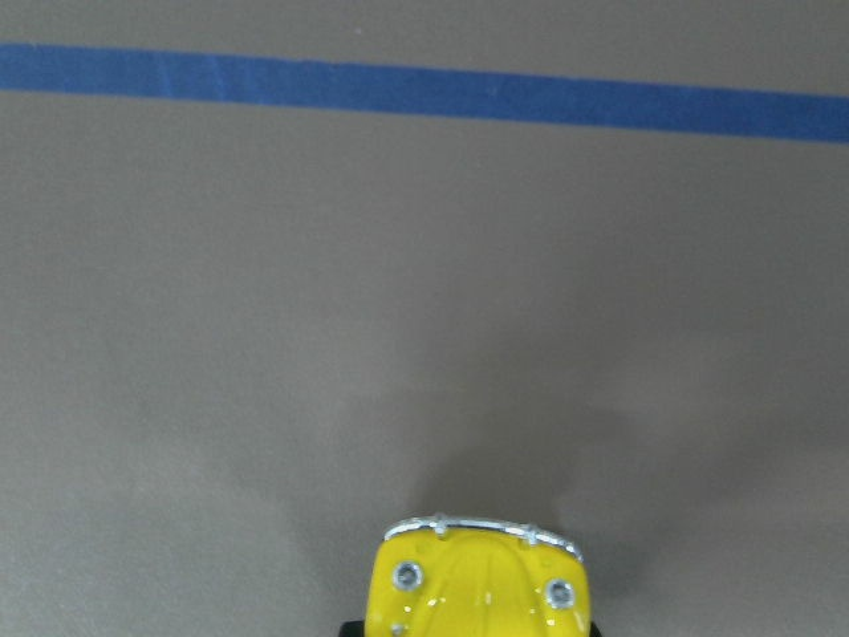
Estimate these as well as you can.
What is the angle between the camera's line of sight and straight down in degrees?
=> 12°
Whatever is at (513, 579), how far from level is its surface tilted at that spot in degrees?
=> 42°
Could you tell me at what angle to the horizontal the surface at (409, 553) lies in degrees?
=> 51°
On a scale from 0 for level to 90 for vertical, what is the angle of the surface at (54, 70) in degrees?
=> 0°
